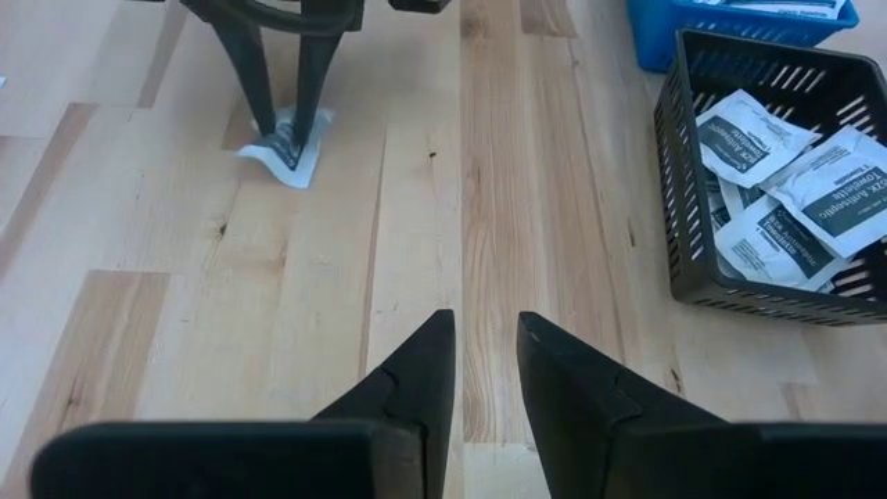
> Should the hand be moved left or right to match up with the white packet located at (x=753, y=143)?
Right
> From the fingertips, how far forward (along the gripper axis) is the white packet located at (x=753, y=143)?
Around 6.0 inches
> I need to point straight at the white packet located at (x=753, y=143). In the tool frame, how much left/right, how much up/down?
6.1 inches right and 1.1 inches up
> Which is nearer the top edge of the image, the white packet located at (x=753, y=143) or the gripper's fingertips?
The white packet located at (x=753, y=143)
